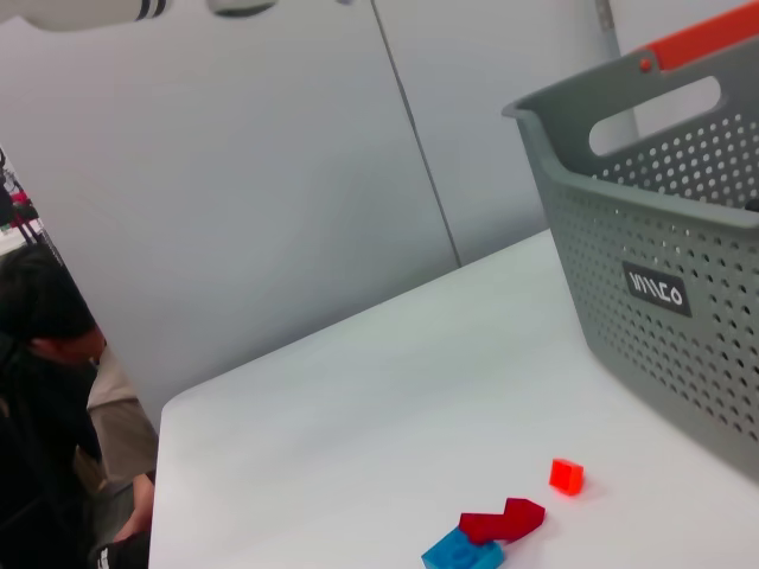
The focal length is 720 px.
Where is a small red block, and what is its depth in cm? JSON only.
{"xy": [565, 473], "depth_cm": 42.1}
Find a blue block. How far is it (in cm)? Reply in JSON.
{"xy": [448, 545], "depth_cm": 40.0}
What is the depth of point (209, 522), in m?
0.530
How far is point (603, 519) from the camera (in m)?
0.396
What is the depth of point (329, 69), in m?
0.765
